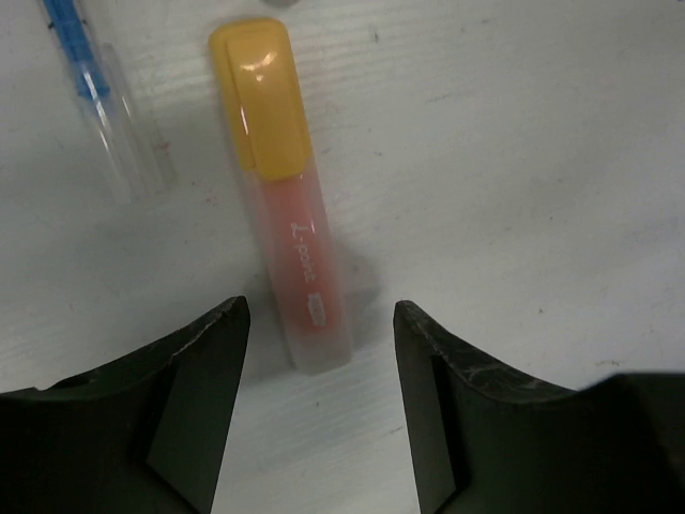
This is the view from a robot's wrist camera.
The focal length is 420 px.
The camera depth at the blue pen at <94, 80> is 12 cm.
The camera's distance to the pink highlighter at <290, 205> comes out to 13 cm.
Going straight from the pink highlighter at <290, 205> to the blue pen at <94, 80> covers 7 cm.
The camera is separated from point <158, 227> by 14 cm.
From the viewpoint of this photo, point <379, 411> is 18 cm away.
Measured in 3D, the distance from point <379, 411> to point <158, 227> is 12 cm.
